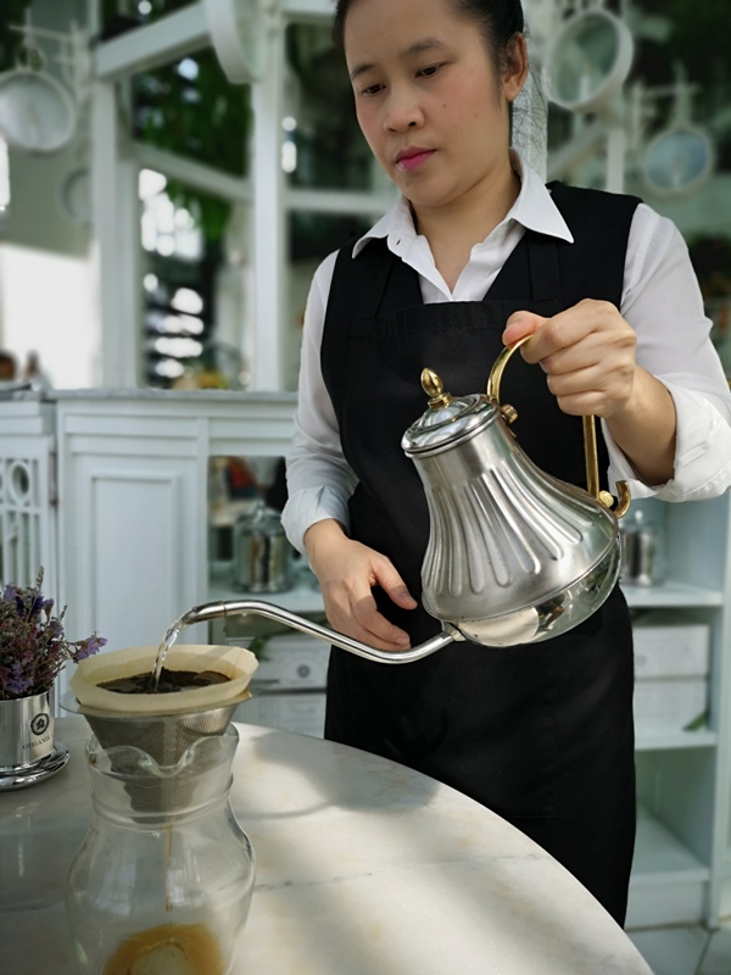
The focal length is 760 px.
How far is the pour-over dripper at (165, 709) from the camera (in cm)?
43.5
